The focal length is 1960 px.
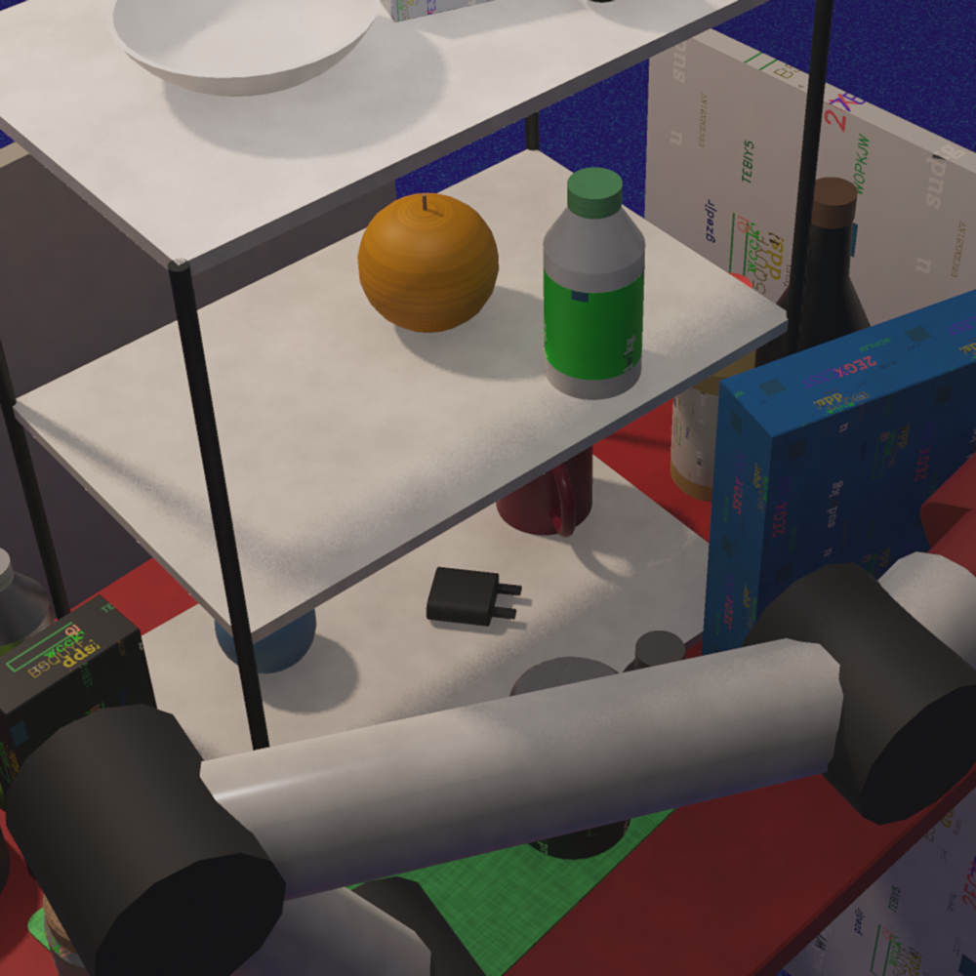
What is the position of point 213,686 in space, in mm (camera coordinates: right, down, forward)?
(-181, 131, 1291)

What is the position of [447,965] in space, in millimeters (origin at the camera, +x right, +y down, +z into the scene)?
(-20, 241, 989)

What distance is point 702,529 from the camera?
1.401 meters

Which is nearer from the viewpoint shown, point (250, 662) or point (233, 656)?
point (250, 662)

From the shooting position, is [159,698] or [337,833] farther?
[159,698]

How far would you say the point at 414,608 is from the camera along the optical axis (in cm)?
133.7

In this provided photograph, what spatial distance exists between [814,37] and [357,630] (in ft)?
1.671

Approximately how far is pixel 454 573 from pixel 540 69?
1.550ft

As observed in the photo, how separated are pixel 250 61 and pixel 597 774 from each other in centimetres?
38.1

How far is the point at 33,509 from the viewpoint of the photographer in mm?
1195

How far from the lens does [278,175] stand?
886 millimetres

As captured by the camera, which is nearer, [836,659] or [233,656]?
[836,659]

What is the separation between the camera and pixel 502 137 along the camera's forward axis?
3.312 m

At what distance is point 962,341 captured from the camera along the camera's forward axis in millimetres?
1087

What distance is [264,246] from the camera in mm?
1634

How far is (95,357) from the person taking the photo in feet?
5.116

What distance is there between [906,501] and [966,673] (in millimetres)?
236
